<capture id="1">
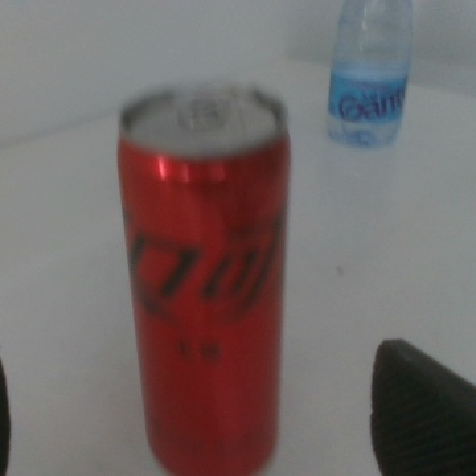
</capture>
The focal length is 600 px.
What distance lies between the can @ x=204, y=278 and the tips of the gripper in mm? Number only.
71
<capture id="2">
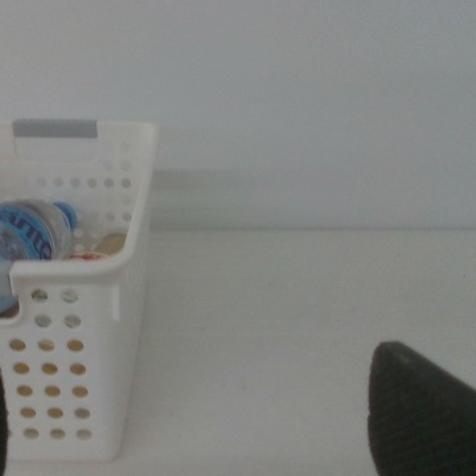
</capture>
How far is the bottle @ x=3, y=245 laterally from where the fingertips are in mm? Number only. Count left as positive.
+112
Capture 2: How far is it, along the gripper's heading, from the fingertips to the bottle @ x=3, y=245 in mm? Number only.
269
